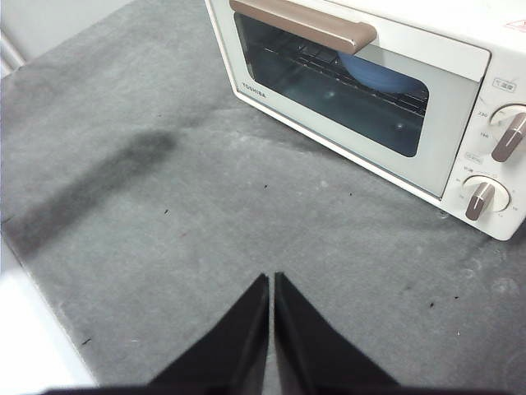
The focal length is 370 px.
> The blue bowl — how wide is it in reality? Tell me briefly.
My estimate is 0.021 meters.
